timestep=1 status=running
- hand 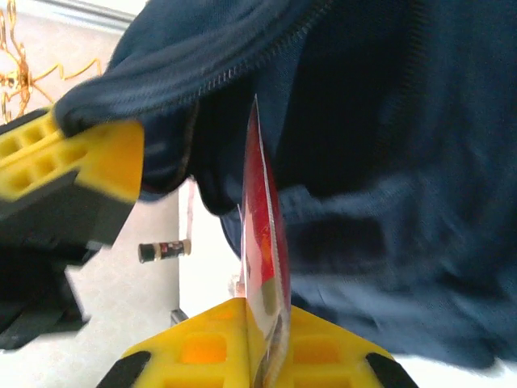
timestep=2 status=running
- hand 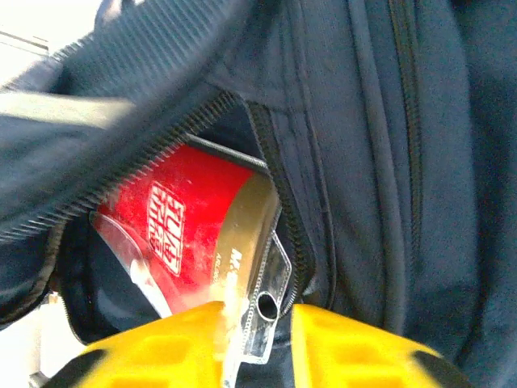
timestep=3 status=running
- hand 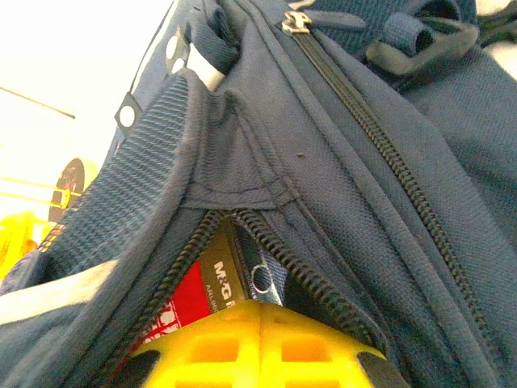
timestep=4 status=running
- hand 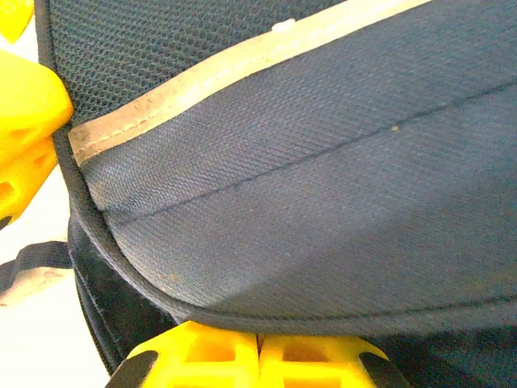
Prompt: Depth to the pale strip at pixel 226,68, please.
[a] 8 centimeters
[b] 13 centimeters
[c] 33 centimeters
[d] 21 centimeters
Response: a

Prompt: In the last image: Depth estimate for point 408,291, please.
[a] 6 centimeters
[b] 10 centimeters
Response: a

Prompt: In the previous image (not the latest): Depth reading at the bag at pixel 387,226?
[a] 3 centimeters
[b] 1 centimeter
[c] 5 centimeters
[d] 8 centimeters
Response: d

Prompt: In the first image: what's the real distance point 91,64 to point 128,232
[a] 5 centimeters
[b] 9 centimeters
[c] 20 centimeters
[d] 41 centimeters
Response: d

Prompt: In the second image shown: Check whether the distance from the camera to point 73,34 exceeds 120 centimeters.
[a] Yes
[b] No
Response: b

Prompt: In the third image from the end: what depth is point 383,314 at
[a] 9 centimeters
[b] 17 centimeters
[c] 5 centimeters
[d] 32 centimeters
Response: a

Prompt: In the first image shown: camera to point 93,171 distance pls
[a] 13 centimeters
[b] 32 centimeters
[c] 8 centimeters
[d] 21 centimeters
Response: a

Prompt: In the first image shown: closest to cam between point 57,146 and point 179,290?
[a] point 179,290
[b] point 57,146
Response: b

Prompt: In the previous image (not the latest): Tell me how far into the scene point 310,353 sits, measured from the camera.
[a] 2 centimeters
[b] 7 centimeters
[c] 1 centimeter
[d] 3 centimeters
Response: b

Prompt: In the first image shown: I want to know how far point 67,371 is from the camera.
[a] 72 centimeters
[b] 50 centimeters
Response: a

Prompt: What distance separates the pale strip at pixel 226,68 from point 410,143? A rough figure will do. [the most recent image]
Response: 5 centimeters

